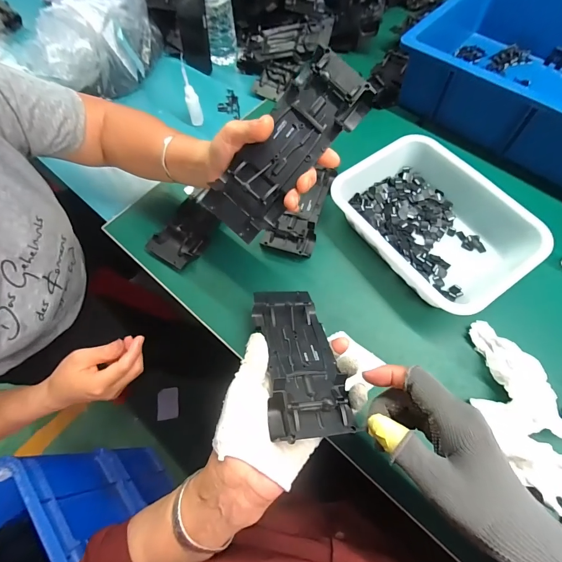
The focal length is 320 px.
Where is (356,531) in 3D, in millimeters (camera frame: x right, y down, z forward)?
(87, 290, 375)

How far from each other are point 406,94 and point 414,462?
57.2cm

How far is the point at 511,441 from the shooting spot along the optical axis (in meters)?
0.338

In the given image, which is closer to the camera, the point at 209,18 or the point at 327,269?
the point at 327,269

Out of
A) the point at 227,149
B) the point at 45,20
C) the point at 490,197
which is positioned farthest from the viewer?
the point at 45,20

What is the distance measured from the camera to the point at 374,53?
65.3 cm

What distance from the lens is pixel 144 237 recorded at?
0.496 m

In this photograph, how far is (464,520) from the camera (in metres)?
0.218

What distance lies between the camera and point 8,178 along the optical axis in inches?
15.31

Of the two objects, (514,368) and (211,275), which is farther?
(211,275)

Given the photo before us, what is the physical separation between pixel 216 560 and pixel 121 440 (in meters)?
0.916

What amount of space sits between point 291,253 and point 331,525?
1.116ft

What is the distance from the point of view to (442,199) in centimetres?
48.5

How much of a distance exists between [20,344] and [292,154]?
0.446m

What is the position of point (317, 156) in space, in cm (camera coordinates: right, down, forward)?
(3.7, -12.6, 32.8)

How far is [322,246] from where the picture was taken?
479 mm

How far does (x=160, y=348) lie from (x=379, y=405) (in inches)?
36.83

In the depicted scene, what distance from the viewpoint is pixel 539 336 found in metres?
0.441

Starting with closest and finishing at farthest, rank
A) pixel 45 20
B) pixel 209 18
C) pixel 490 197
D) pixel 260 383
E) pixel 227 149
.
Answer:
1. pixel 260 383
2. pixel 227 149
3. pixel 490 197
4. pixel 45 20
5. pixel 209 18

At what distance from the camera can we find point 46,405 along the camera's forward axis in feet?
1.349

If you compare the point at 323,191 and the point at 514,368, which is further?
the point at 323,191

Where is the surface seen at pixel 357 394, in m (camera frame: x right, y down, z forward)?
(0.069, 0.102, 0.293)

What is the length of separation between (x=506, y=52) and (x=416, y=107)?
243 mm
